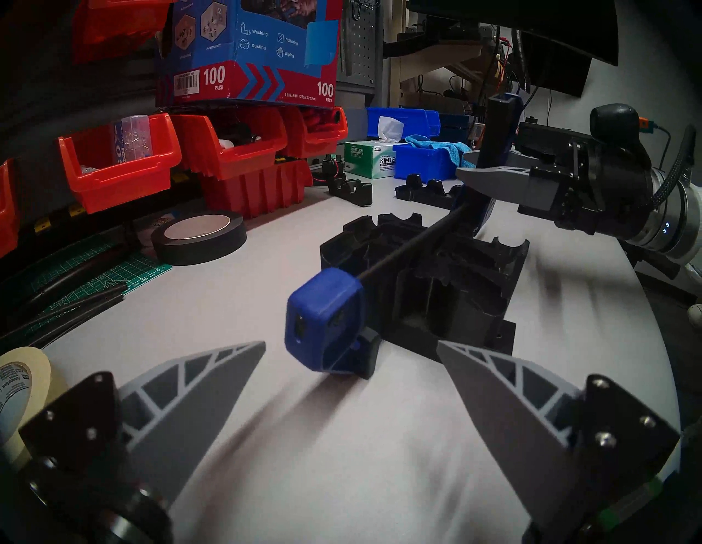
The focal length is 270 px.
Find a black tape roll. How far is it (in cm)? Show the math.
Pixel: (196, 238)
Endpoints: (154, 249), (245, 226)
Apparent size = sqrt((245 - 154)^2 + (249 - 226)^2) = 94 px
Physical size: about 10.4 cm
Depth = focal length * physical size / apparent size = 270 * 10.4 / 94 = 29.9 cm
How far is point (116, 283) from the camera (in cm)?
24.6
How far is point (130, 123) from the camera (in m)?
0.21
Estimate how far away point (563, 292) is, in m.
0.23
